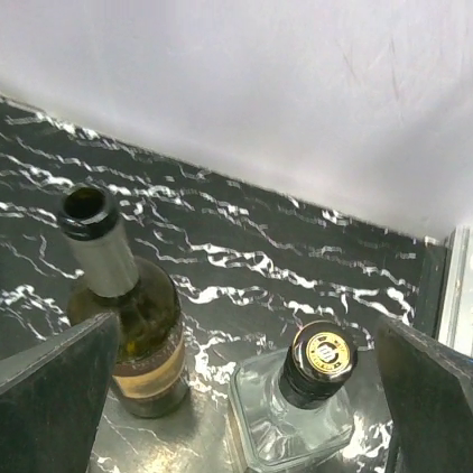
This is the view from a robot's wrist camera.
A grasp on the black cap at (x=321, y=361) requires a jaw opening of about 1.1 in.
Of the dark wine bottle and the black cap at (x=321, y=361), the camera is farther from the dark wine bottle.
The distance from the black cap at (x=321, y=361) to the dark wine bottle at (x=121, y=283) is 4.8 in.
